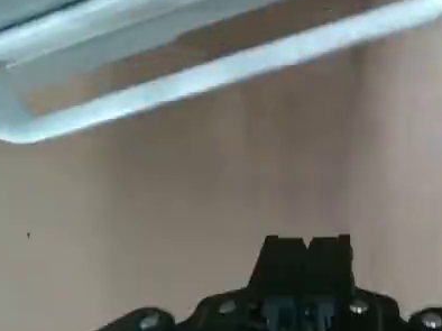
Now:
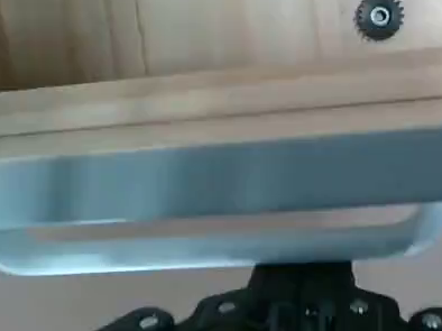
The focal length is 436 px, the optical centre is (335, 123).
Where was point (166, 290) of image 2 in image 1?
[205, 240]
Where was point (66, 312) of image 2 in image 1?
[112, 282]
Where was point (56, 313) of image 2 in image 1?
[103, 285]
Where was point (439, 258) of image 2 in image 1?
out of view
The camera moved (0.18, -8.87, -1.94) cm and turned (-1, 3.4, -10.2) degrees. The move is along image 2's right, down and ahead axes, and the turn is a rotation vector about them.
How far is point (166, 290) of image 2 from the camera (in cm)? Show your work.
In image 1: (205, 240)
Lens distortion: small
Corrected for the turn = (205, 240) rotated by (1, -3.4, 10.2) degrees = (159, 207)
Parallax in y = 207 - 290 = -83 px
Pixels from centre = 207 - 123 = 84 px
Depth = (focal length * move down - pixels from centre * move ahead) / parallax = (436 * (-8.87) - 84 * (-1.94)) / (-83) = (-3867.32 - (-162.96)) / (-83) = -3704.36 / (-83) = 44.6 cm
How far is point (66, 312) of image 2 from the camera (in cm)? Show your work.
In image 1: (112, 282)
Lens distortion: small
Corrected for the turn = (112, 282) rotated by (1, -3.4, 10.2) degrees = (55, 233)
Parallax in y = 233 - 312 = -79 px
Pixels from centre = 233 - 123 = 110 px
Depth = (focal length * move down - pixels from centre * move ahead) / parallax = (436 * (-8.87) - 110 * (-1.94)) / (-79) = (-3867.32 - (-213.4)) / (-79) = -3653.92 / (-79) = 46.3 cm
